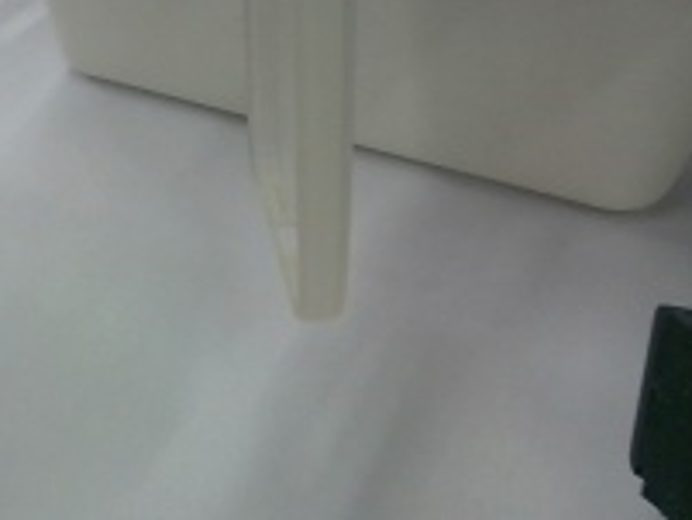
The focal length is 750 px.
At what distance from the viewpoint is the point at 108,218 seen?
11.17 inches

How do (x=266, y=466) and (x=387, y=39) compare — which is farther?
(x=387, y=39)

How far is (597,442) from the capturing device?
23.3 cm

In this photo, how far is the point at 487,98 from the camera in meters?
0.276

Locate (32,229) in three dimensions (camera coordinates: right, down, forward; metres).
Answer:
(-0.122, -0.012, 0.277)

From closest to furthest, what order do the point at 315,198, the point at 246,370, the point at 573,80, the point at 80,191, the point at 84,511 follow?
the point at 315,198 < the point at 84,511 < the point at 246,370 < the point at 573,80 < the point at 80,191

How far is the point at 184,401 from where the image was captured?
230 mm

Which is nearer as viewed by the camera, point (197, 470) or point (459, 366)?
point (197, 470)

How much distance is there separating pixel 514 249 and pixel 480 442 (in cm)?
8.3

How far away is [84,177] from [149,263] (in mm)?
59

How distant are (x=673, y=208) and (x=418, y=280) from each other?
0.107 meters

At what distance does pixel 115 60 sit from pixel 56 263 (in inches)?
4.22

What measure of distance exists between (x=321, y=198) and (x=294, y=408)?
0.101 metres

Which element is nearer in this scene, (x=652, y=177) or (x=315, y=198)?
(x=315, y=198)

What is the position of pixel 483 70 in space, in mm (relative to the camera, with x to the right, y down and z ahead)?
(46, -65, 268)

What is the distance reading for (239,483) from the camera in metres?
0.213

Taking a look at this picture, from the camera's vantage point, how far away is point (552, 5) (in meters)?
0.245

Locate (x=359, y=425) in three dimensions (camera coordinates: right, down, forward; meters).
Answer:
(0.003, 0.051, 0.230)

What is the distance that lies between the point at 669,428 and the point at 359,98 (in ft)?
0.707

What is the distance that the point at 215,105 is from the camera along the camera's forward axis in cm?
32.5

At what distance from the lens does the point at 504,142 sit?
286mm

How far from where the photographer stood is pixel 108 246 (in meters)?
0.274

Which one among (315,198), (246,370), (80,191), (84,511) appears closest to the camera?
(315,198)
